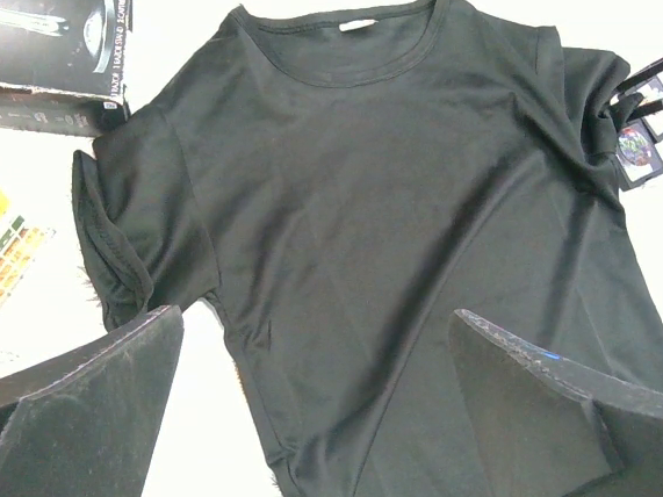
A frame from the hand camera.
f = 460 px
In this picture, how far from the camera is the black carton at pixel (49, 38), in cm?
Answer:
27.5 centimetres, roughly.
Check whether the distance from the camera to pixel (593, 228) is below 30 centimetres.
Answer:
No
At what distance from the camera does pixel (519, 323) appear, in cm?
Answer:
I'd say 39.8 centimetres.
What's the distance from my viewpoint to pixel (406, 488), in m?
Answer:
Around 0.329 metres.
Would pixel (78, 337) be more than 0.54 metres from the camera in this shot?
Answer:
No
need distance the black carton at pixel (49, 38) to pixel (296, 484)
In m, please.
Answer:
Straight line: 0.321 metres.
